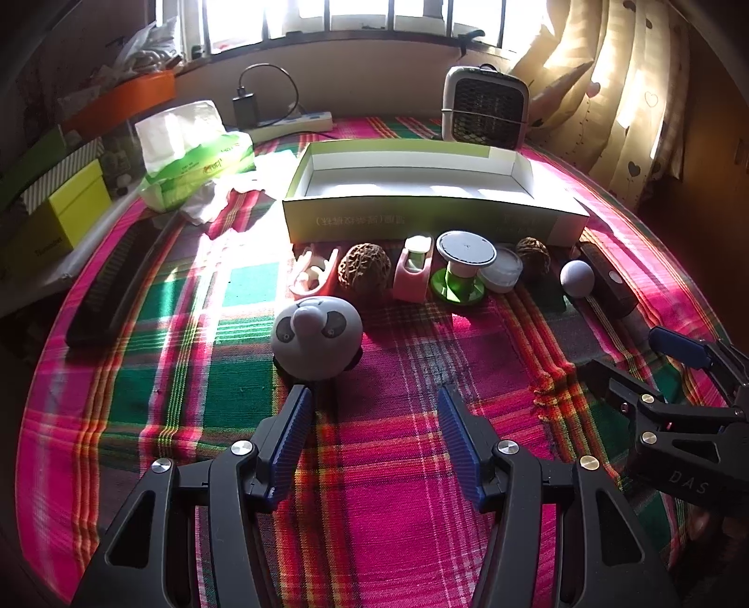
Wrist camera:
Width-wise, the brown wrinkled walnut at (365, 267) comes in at 2.7 centimetres.
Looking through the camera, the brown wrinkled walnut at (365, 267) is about 14.6 centimetres away.
